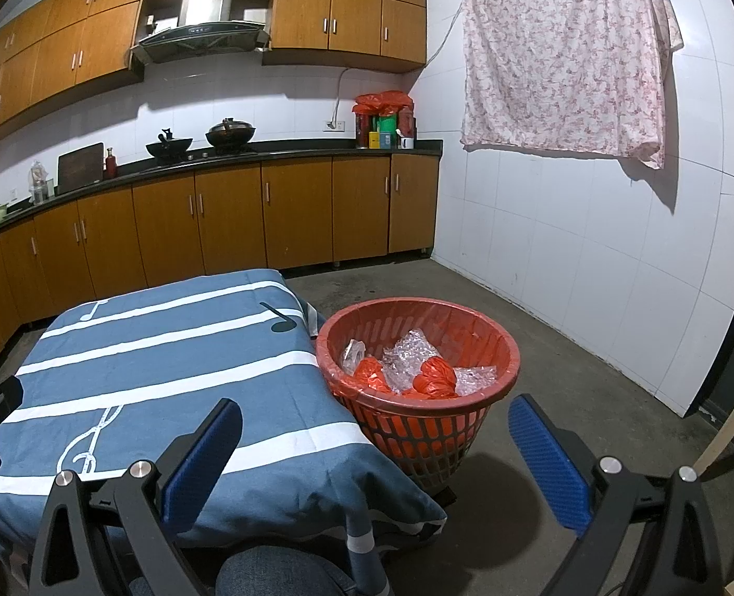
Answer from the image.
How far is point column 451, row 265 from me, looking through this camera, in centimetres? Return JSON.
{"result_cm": 215.4}
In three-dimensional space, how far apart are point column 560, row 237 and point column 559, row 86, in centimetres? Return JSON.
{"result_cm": 73.3}
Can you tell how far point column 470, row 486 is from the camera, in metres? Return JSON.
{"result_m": 0.681}
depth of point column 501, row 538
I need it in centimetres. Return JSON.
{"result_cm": 53.4}
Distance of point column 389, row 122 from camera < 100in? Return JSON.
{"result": true}
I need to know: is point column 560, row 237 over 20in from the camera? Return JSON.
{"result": true}
